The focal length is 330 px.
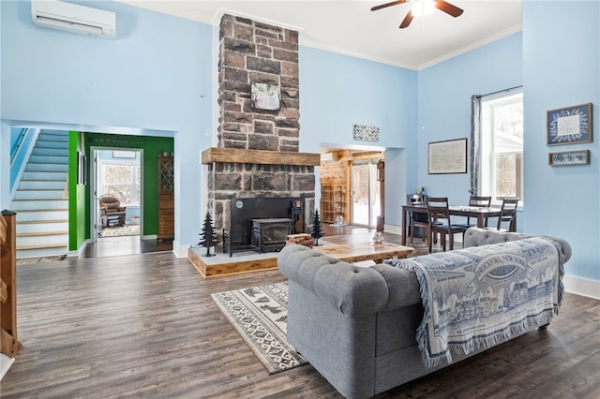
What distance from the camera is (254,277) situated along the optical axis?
4.01 meters

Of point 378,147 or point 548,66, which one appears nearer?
point 548,66

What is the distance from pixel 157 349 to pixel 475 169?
583 cm

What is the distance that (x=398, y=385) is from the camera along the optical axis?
68.3 inches

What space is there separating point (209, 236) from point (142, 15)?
3.33 metres

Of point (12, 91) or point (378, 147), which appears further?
point (378, 147)

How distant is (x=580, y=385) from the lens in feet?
6.07

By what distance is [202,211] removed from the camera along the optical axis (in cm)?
518

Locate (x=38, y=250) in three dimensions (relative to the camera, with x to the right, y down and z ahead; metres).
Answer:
(-4.07, 0.80, 5.10)

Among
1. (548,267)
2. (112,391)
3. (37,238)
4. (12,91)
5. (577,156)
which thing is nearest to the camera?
(112,391)

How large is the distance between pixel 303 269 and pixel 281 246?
3.12 meters

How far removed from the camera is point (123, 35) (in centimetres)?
459

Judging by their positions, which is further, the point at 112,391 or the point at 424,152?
the point at 424,152

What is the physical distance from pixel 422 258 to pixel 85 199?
21.5ft

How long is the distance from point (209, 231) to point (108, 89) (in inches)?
95.0

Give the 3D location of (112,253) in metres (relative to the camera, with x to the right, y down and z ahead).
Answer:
(-3.06, 0.88, 5.34)

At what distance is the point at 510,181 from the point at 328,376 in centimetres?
555

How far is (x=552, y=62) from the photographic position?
3559mm

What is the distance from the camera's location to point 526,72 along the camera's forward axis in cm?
381

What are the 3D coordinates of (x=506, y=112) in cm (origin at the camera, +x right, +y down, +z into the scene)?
(368, -154, 581)

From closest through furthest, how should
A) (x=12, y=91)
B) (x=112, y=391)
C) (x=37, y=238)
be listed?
(x=112, y=391) → (x=12, y=91) → (x=37, y=238)

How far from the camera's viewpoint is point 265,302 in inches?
124

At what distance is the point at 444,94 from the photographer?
6.67m
